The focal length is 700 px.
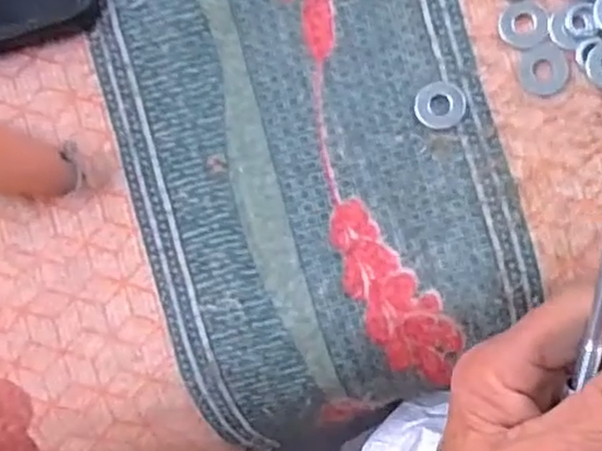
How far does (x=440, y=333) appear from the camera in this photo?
0.851 ft

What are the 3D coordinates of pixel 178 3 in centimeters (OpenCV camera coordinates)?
(-4.6, -8.4, 28.8)

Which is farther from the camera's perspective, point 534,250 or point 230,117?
point 230,117

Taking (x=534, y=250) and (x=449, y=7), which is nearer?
(x=534, y=250)

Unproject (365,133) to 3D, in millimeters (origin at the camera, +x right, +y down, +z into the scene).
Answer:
(26, -34, 273)

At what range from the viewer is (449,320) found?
0.257m

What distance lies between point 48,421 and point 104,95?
0.128 m

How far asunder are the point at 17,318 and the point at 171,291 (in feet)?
0.199

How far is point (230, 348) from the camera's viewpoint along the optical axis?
0.870ft

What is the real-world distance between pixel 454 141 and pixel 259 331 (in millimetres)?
103

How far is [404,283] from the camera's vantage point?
0.258 metres

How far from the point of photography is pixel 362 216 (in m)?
0.267

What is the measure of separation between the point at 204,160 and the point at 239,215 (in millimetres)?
25

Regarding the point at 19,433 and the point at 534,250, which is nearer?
the point at 534,250

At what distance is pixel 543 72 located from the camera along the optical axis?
26.6 centimetres

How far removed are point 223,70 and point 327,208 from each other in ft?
0.222

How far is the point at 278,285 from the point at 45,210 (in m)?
0.095

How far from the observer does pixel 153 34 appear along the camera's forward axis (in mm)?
288

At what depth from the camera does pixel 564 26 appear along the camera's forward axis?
0.874ft

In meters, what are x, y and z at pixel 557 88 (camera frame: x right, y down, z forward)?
(0.097, -0.051, 0.265)

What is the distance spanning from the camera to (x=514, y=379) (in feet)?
0.718
